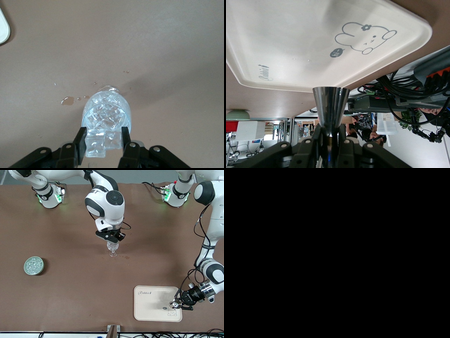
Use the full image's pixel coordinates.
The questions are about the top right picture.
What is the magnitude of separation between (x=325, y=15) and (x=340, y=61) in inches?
3.98

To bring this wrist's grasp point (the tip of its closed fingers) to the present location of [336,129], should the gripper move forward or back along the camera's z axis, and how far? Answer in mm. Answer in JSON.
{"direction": "back", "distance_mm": 29}

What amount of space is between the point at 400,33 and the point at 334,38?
0.08 m

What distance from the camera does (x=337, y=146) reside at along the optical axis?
0.438ft

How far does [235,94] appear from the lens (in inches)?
17.20

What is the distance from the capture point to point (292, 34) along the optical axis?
15.4 cm

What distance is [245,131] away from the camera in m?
2.06

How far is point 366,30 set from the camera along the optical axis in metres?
0.15

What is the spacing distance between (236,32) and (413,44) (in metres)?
0.21

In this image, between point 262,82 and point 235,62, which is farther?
point 262,82

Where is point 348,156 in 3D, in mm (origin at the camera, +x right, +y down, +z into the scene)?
(6, 48, 91)

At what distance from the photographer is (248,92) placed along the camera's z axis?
407 mm

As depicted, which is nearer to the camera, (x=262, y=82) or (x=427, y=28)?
(x=427, y=28)

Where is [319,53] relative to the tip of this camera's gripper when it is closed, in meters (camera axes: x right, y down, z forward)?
(-0.019, -0.109, 0.036)

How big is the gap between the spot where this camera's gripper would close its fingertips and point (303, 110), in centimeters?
79.2

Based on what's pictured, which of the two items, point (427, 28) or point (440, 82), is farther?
point (440, 82)

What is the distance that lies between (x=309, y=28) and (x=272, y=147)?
0.12 metres

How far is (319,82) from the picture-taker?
0.33 m

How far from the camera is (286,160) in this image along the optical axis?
107 mm

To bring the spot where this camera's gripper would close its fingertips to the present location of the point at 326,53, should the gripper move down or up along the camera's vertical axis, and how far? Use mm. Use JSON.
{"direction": "up", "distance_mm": 109}

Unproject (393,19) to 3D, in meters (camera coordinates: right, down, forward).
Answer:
(0.056, -0.067, 0.137)

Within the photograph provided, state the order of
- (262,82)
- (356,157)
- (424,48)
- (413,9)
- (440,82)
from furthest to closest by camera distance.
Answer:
1. (262,82)
2. (440,82)
3. (424,48)
4. (413,9)
5. (356,157)

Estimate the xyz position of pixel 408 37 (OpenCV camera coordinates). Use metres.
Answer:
(0.086, -0.059, 0.167)

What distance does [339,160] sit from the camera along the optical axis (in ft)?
0.28

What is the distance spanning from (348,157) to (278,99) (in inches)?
20.04

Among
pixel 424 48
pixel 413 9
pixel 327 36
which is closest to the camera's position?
pixel 413 9

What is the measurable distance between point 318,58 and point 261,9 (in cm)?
10.4
